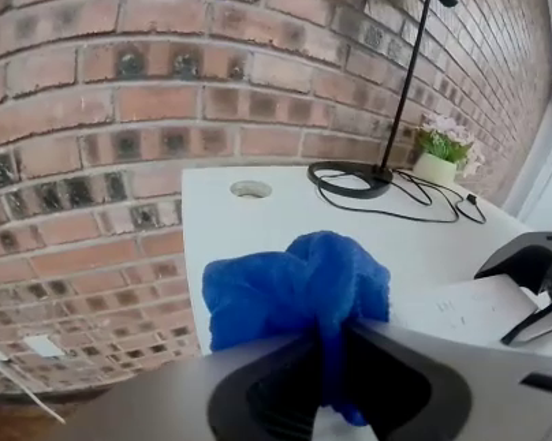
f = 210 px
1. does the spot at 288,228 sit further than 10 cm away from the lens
Yep
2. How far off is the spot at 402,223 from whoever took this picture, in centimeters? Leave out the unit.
26
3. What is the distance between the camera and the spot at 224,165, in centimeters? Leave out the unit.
36
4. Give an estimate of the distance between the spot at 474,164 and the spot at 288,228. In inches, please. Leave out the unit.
23
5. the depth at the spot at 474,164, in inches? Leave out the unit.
16
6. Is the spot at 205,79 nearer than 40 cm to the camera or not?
Yep
